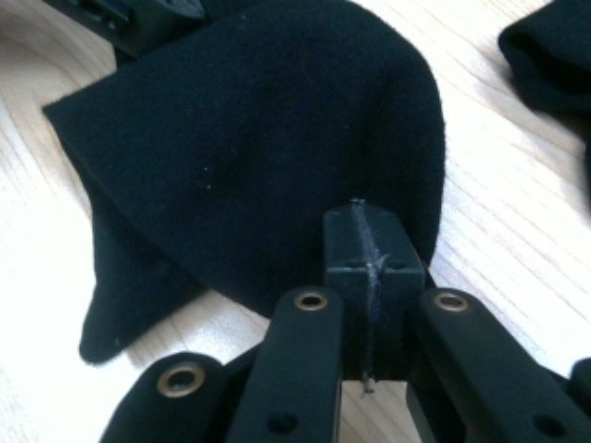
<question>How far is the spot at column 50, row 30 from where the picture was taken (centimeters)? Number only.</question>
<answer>14.9</answer>
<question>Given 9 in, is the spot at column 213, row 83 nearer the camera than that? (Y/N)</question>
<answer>Y</answer>
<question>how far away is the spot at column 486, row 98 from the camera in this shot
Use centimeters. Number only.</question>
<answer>13.2</answer>
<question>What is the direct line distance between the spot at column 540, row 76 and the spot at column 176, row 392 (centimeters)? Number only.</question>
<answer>13.5</answer>
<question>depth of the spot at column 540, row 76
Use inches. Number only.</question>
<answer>4.8</answer>
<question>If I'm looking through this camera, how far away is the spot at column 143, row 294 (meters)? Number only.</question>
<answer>0.108</answer>
